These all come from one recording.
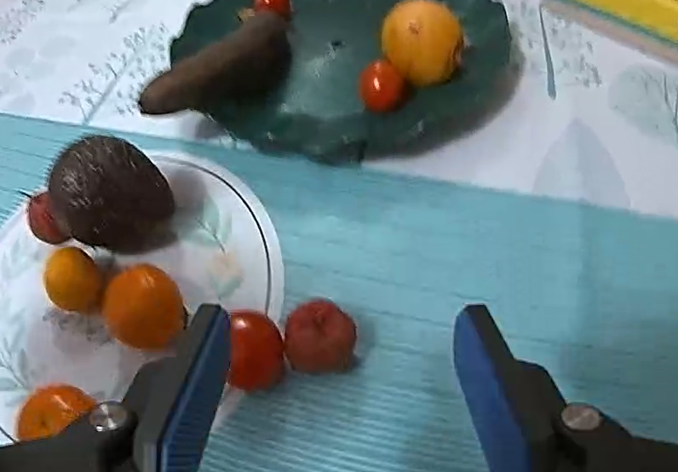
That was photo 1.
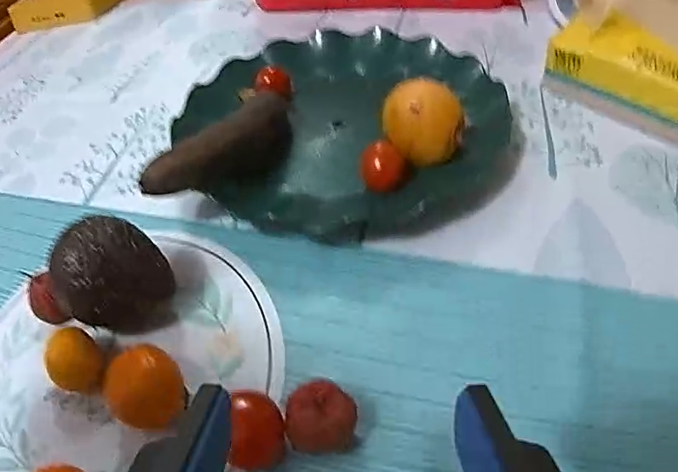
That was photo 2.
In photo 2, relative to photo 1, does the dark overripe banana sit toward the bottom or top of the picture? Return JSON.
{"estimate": "bottom"}
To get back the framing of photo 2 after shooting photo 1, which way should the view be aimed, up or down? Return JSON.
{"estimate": "up"}
